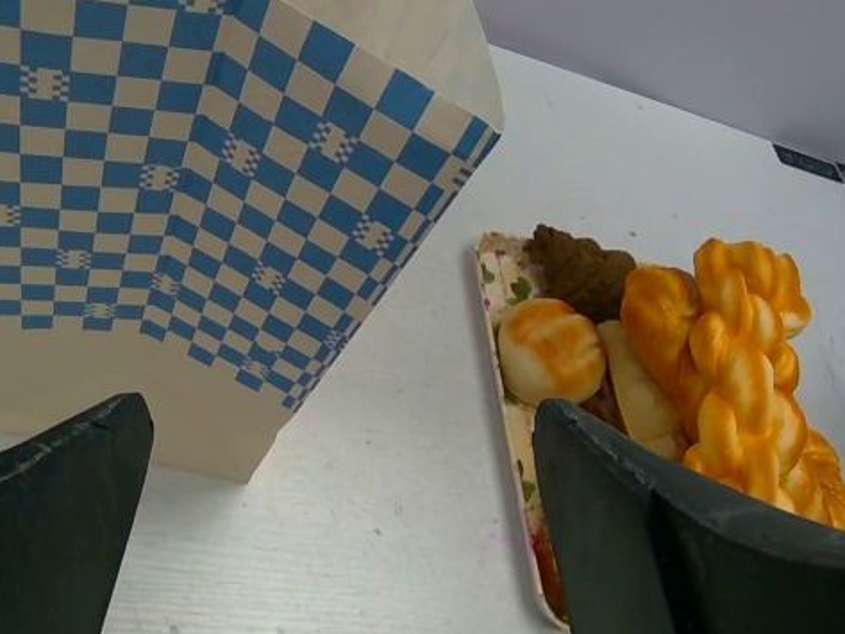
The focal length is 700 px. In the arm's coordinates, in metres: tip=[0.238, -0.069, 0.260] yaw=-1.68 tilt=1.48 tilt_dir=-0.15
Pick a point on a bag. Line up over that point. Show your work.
Bag: pixel (204, 116)
Spot straight below the gripper: (158, 629)
Gap right in the image ≈ -0.038 m, after correcting for the viewing angle (in raw pixels, the point is right of the landing spot)
Gap up in the image ≈ 0.099 m
Image right, in the arm's axes = (cos(yaw), sin(yaw)) = (cos(-1.68), sin(-1.68)) = (-0.109, -0.994)
Image up, in the arm's axes = (-sin(yaw), cos(yaw)) = (0.994, -0.109)
Move = gap right × image right + gap up × image up = -0.038 × (-0.109, -0.994) + 0.099 × (0.994, -0.109) = (0.103, 0.027) m
Goal = tip + move = (0.238, -0.069) + (0.103, 0.027) = (0.341, -0.042) m
Length of the move = √(0.103² + 0.027²) = 0.106 m
Lined up before moving (within 0.02 m)? 0.106 ≥ 0.02, so no
